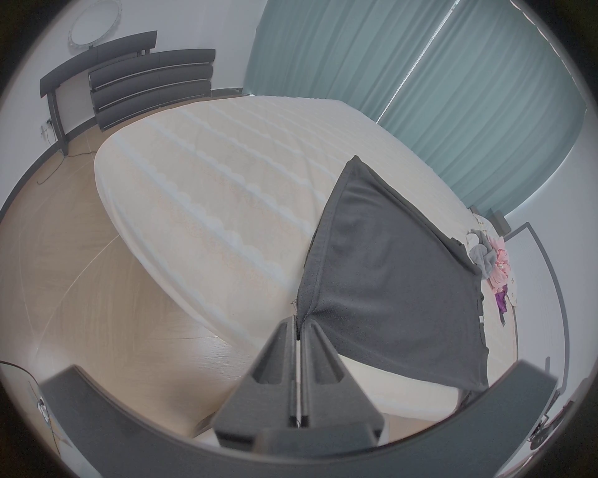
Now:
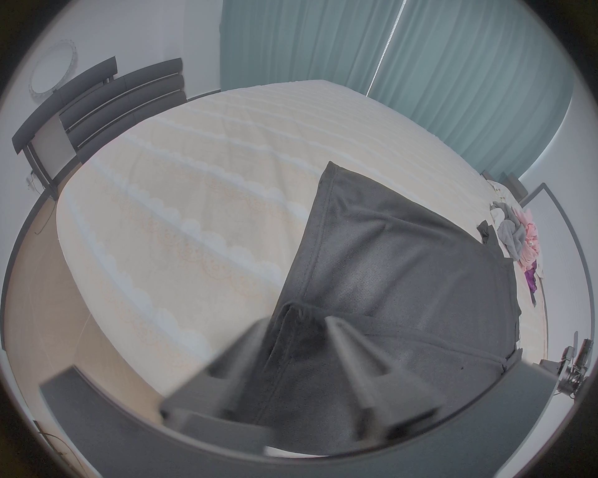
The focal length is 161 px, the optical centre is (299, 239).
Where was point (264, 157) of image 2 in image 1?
[298, 158]
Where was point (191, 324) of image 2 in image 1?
[251, 243]
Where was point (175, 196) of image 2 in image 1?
[239, 167]
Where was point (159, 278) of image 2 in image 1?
[229, 213]
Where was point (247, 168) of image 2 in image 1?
[288, 163]
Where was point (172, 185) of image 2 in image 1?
[235, 160]
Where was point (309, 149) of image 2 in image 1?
[328, 160]
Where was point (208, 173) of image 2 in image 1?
[261, 159]
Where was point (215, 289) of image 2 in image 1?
[270, 227]
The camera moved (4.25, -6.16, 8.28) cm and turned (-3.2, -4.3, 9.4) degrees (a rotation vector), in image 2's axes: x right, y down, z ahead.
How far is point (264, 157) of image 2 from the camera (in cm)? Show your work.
In image 1: (298, 158)
Lens distortion: too large to triangulate
Depth by eye ~ 20.8 cm
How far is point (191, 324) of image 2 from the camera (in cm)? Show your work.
In image 1: (251, 243)
Lens distortion: too large to triangulate
Depth by eye ~ 9.9 cm
